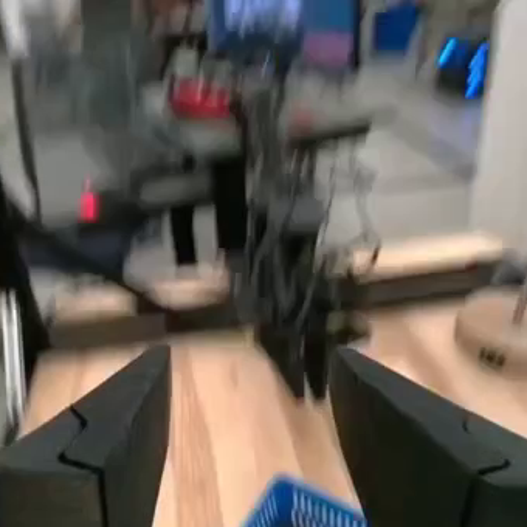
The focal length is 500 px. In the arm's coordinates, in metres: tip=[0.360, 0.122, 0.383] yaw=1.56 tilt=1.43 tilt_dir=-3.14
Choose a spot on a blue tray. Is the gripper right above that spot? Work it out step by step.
Blue tray: pixel (295, 506)
Going straight down, the gripper lands: below the image
Offset right in the image ≈ 0.030 m
Offset up in the image ≈ 0.216 m
Image right, in the arm's axes = (cos(yaw), sin(yaw)) = (cos(1.56), sin(1.56)) = (0.011, 1.000)
Image up, in the arm's axes = (-sin(yaw), cos(yaw)) = (-1.000, 0.011)
Move = offset right × image right + offset up × image up = 0.030 × (0.011, 1.000) + 0.216 × (-1.000, 0.011) = (-0.216, 0.032) m
Goal = tip + move = (0.360, 0.122) + (-0.216, 0.032) = (0.144, 0.154) m
Length of the move = √((-0.216)² + 0.032²) = 0.218 m
Lined up (within 0.02 m)? 0.218 ≥ 0.02, so no
